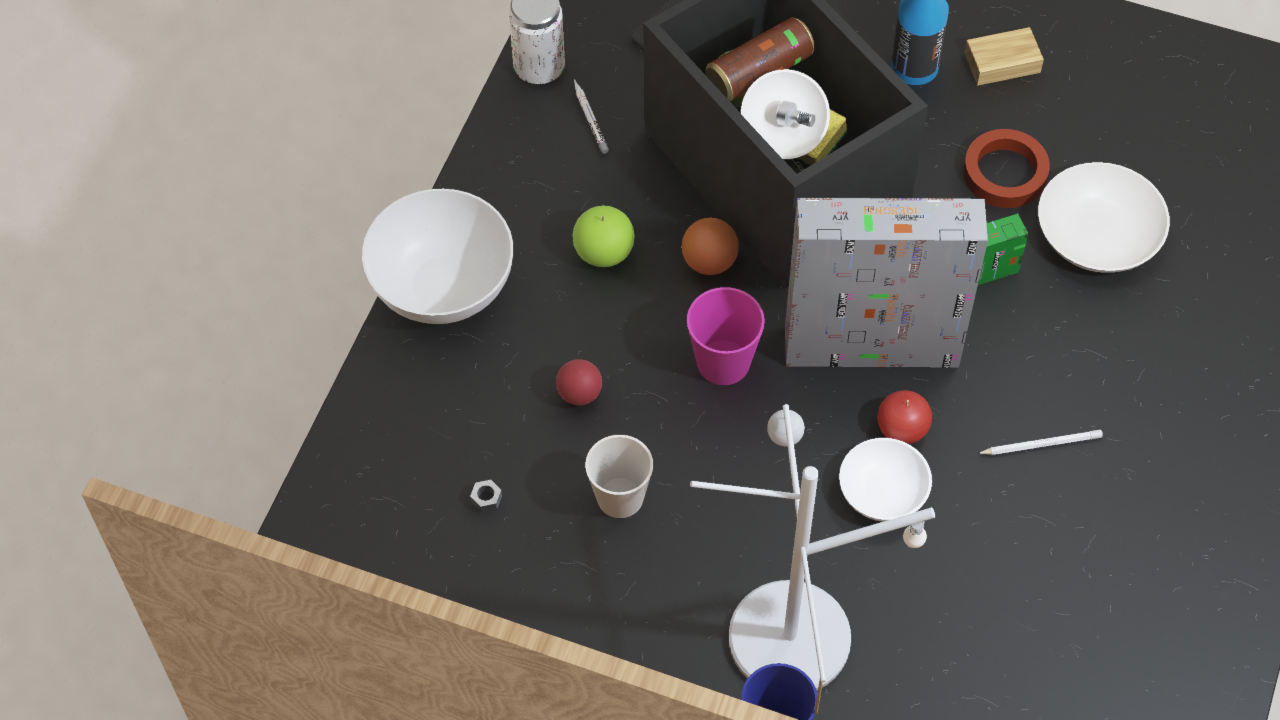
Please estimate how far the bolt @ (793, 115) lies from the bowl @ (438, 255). Just about 0.48 m.
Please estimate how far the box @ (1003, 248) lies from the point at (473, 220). Just about 0.66 m.
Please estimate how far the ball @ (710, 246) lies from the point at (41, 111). Just about 1.59 m.
